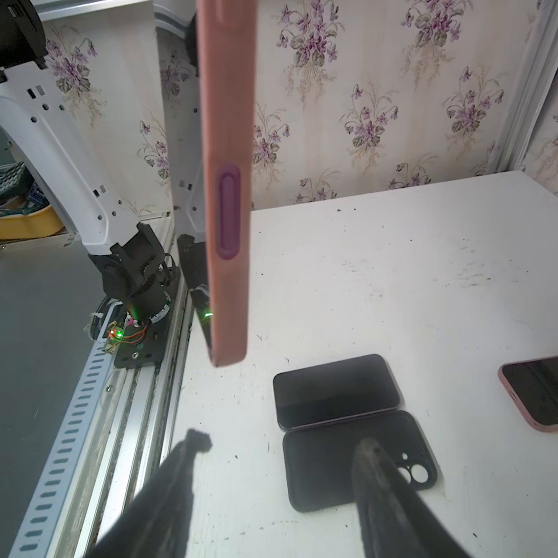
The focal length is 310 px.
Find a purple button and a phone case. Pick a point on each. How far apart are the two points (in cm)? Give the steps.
Purple button: pixel (230, 175), depth ≈ 6.7 cm
Phone case: pixel (320, 448), depth ≈ 34.7 cm
Offset in the image plane ≈ 20.8 cm
Depth offset = 34.7 - 6.7 = 28.0 cm
Total distance = √(offset in the image plane² + depth offset²) = √(20.8² + 28.0²) = 34.9 cm
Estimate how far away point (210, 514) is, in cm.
32.0
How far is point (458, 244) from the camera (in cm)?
55.2
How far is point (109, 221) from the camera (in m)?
0.390
